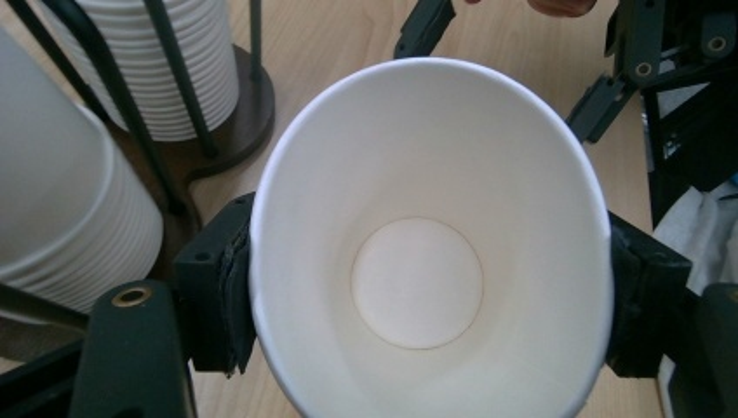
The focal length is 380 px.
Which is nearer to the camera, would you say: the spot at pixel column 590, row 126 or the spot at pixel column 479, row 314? The spot at pixel column 479, row 314
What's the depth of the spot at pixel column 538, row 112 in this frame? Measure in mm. 75 millimetres
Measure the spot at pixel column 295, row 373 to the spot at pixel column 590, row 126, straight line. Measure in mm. 140 millimetres
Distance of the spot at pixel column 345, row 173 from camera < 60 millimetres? No
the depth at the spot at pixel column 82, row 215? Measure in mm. 125 millimetres
